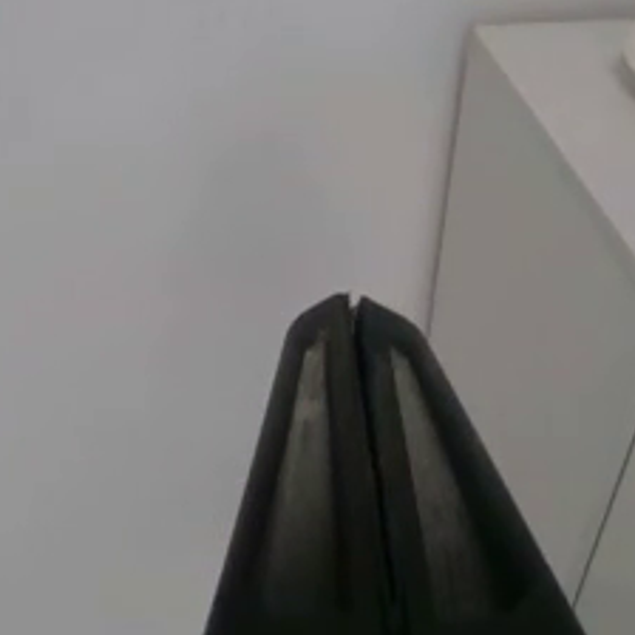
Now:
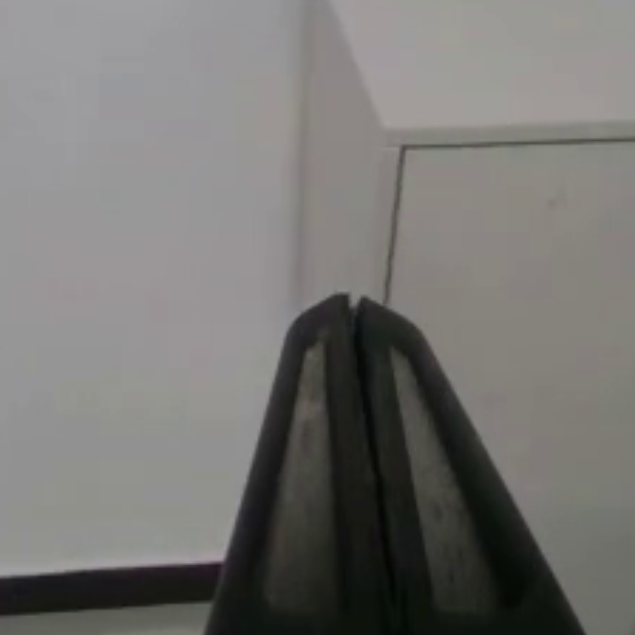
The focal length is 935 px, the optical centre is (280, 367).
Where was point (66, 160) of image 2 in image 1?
[163, 256]
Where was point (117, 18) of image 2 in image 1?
[233, 101]
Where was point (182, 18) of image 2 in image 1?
[308, 99]
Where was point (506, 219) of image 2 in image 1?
out of view
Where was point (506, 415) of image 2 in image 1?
out of view
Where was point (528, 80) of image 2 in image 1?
out of view
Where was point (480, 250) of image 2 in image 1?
out of view
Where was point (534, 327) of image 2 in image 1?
out of view
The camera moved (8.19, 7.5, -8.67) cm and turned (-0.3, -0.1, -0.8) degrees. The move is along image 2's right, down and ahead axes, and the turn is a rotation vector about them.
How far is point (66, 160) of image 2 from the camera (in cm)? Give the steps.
Same point in image 1: (163, 256)
Lens distortion: small
Without the rotation = (163, 256) rotated by (0.3, 0.1, 0.8) degrees = (166, 249)
Shift in x = 166 - 66 = 100 px
Pixels from centre = 166 - 280 = -114 px
Depth = (focal length * move right - pixels from centre * move ahead) / shift = (935 * 8.19 - (-114) * (-8.67)) / 100 = (7657.65 - 988.38) / 100 = 6669.27 / 100 = 66.7 cm
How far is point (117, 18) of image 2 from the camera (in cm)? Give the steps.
Same point in image 1: (233, 101)
Lens distortion: small
Without the rotation = (233, 101) rotated by (0.3, 0.1, 0.8) degrees = (238, 95)
Shift in x = 238 - 117 = 121 px
Pixels from centre = 238 - 280 = -42 px
Depth = (focal length * move right - pixels from centre * move ahead) / shift = (935 * 8.19 - (-42) * (-8.67)) / 121 = (7657.65 - 364.14) / 121 = 7293.51 / 121 = 60.3 cm
